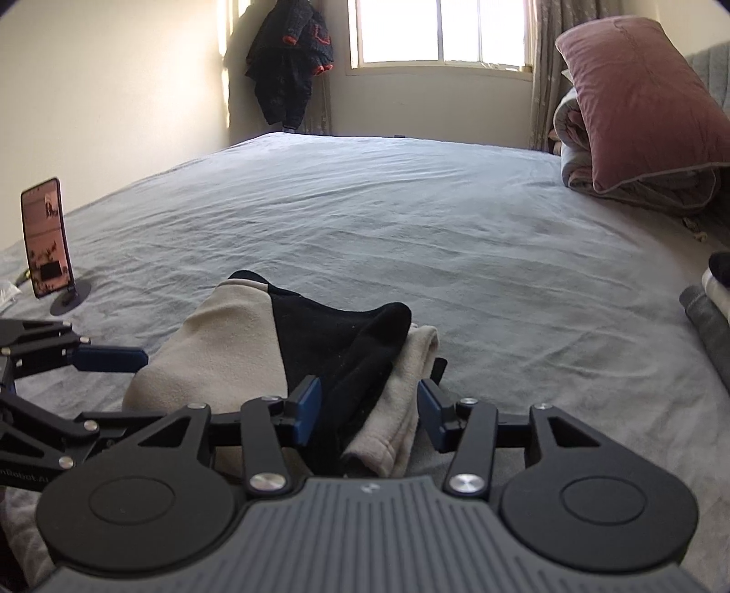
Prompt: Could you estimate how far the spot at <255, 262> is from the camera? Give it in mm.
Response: Approximately 418 millimetres.

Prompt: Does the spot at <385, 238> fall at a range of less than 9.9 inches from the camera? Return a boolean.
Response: False

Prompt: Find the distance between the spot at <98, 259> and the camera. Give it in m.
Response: Approximately 0.475 metres.

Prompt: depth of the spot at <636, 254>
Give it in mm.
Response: Approximately 401 millimetres.

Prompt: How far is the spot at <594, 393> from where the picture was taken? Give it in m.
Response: Approximately 0.217 metres.

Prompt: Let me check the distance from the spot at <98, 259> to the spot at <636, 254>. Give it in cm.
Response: Approximately 91.5 centimetres.

